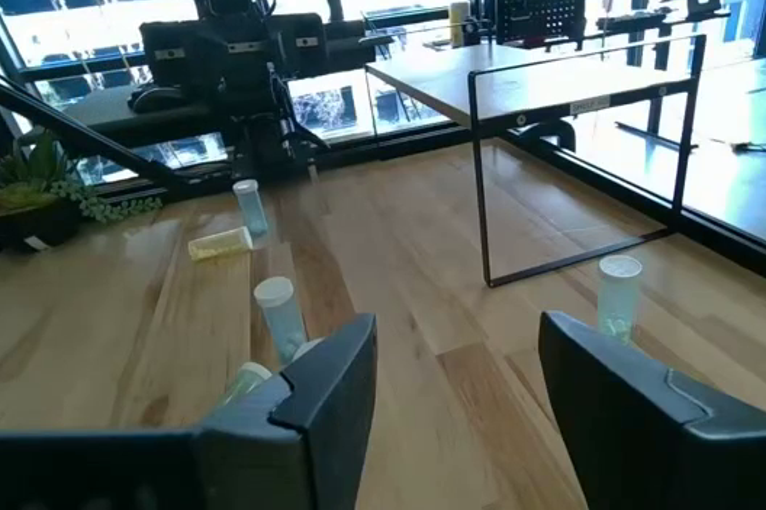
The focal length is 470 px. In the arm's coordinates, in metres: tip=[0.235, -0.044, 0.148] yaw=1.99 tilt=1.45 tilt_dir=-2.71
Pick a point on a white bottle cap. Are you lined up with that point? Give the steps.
White bottle cap: pixel (274, 290)
Going straight down, the gripper lands: below the picture
Error right in the picture ≈ -0.127 m
Error up in the picture ≈ 0.192 m
Picture right, in the arm's axes = (cos(yaw), sin(yaw)) = (cos(1.99), sin(1.99)) = (-0.407, 0.913)
Picture up, in the arm's axes = (-sin(yaw), cos(yaw)) = (-0.913, -0.407)
Move = error right * picture right + error up * picture up = -0.127 * (-0.407, 0.913) + 0.192 * (-0.913, -0.407) = (-0.124, -0.194) m
Target = tip + move = (0.235, -0.044) + (-0.124, -0.194) = (0.111, -0.238) m
Length of the move = sqrt((-0.124)^2 + (-0.194)^2) = 0.230 m
Lined up (within 0.02 m)? 0.230 >= 0.02, so no
